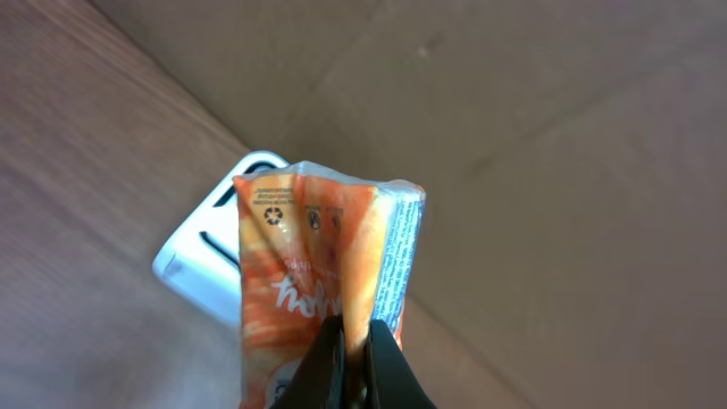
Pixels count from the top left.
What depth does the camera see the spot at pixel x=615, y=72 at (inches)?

Approximately 8.7 inches.

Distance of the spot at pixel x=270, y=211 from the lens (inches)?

Approximately 4.0 inches.

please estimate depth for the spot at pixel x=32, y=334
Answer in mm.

Approximately 250 millimeters.

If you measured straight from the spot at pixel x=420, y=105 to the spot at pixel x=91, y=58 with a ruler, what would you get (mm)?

~312 millimeters

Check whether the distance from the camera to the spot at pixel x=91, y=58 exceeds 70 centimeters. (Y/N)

N

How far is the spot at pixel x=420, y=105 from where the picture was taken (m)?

Looks like 0.292 meters.

